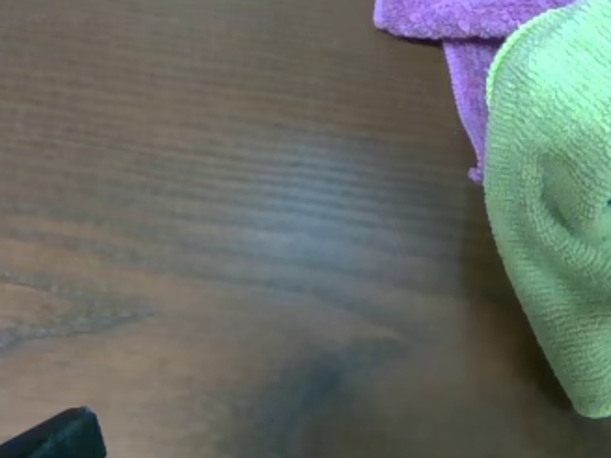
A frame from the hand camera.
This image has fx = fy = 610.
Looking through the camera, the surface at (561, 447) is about 0.179 m away.
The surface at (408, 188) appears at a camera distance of 0.220 m.
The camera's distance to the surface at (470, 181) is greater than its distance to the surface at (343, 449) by 0.047 m.
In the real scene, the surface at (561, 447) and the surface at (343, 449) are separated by 0.069 m, point to point.
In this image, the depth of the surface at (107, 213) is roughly 0.208 m.
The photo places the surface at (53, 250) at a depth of 0.201 m.
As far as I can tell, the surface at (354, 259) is 0.206 m from the camera.
